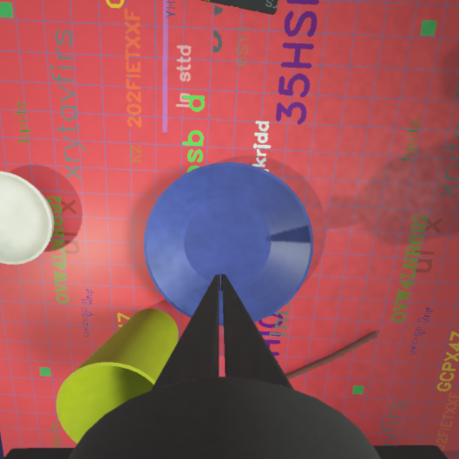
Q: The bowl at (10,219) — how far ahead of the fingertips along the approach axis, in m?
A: ~0.061 m
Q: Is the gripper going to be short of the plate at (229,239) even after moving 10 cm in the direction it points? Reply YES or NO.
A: NO
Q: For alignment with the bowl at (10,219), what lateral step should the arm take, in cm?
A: left by 22.5 cm
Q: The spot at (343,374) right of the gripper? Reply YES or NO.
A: YES
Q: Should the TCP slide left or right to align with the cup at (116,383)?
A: left
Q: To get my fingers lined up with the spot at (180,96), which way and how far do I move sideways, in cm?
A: left by 3.9 cm
